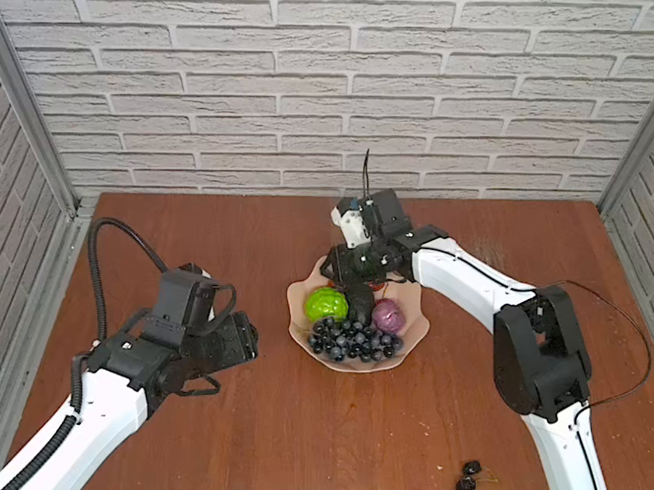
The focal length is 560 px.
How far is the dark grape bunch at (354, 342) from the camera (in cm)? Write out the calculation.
Endpoints: (307, 336), (401, 349)
Actual size ≈ 16.2 cm
Size in the image = √((401 - 307)² + (349 - 336)²) = 95 px
Distance from the camera = focal length × actual size / size in the image = 560 × 16.2 / 95 = 95.5 cm
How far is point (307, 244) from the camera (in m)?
1.174
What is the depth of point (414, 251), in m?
0.773
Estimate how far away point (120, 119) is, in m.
1.123
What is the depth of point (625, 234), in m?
1.239
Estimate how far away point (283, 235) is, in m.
1.192
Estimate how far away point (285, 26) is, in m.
0.973
